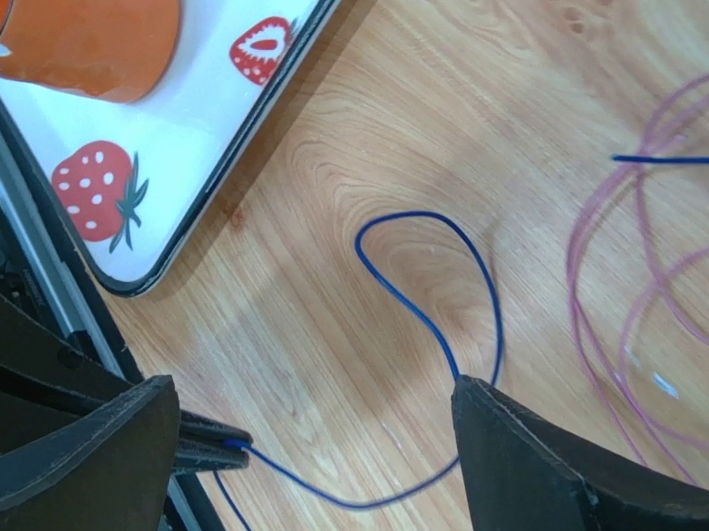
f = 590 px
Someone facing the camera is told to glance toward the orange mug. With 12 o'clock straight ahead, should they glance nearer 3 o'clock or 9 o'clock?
3 o'clock

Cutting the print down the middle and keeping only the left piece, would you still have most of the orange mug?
Yes

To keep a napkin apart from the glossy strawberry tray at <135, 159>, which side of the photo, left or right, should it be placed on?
Right

